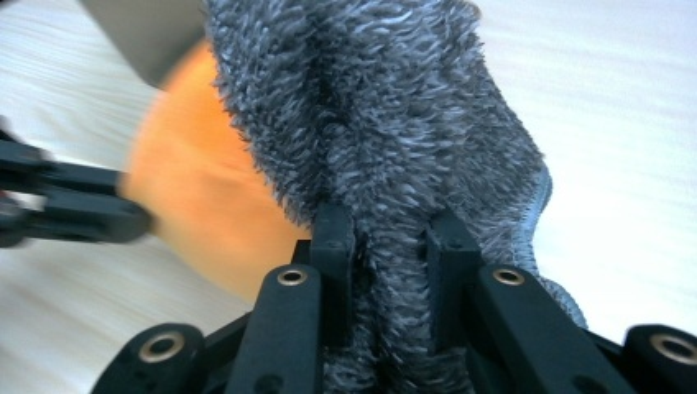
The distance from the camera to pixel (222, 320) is 19.2 centimetres.
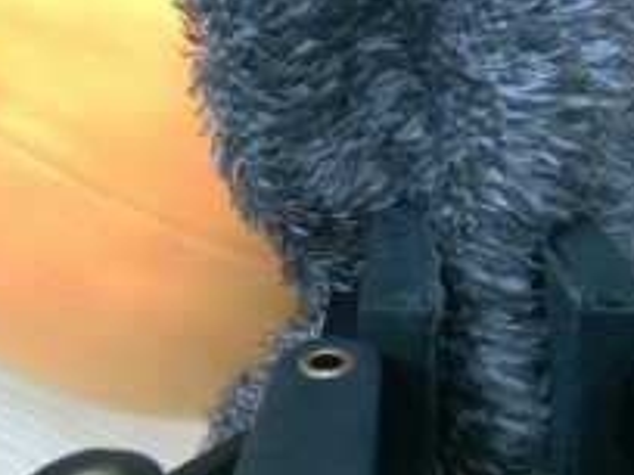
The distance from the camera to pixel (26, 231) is 14.5 centimetres.
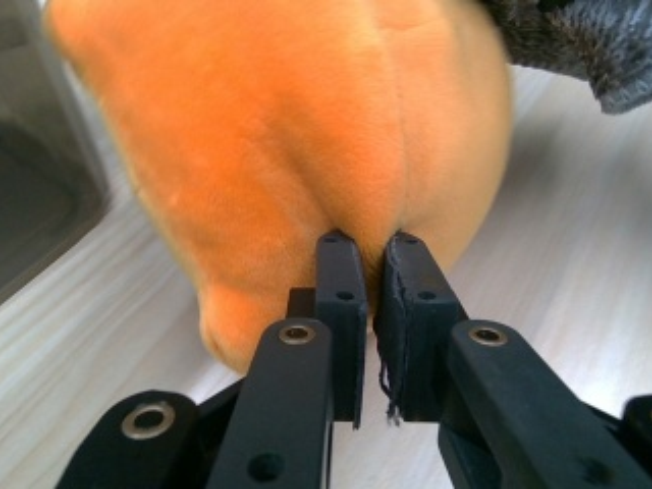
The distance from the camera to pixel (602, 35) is 11.8 centimetres.
